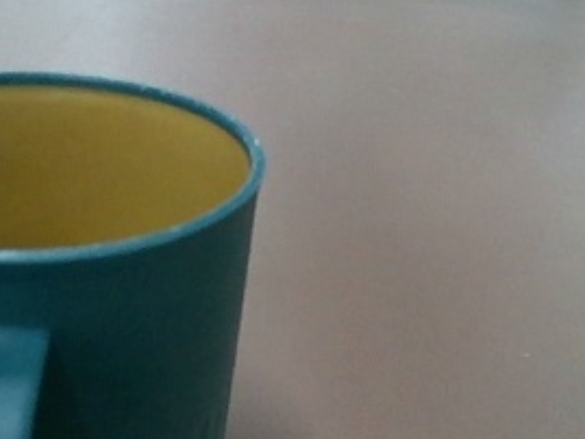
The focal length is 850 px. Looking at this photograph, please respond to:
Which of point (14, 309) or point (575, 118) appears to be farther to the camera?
point (575, 118)

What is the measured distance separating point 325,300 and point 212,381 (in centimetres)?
14.7

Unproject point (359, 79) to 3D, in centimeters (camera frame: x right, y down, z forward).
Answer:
(4.0, -8.6, 54.0)

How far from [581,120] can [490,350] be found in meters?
0.28

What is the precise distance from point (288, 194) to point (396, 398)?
14.0 centimetres

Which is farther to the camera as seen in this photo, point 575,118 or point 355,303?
point 575,118

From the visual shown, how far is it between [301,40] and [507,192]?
0.26 meters

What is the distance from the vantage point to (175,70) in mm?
510

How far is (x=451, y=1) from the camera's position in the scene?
811 millimetres

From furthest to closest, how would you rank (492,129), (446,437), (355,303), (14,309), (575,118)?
(575,118)
(492,129)
(355,303)
(446,437)
(14,309)

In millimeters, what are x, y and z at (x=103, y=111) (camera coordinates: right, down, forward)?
(-39, -22, 174)

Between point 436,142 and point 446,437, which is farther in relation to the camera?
point 436,142

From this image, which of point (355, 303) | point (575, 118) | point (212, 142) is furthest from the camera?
point (575, 118)

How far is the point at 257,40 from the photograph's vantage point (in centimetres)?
59.9

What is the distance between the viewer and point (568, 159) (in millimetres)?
447

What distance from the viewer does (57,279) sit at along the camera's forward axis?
0.11 m

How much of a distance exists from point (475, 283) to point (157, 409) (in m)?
0.20

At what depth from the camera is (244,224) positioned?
13.4 cm

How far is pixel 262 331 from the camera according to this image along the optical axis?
0.864ft

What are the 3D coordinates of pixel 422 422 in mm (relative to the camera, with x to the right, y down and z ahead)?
(35, 56, 233)

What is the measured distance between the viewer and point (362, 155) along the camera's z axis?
16.45 inches

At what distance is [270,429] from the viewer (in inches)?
8.67
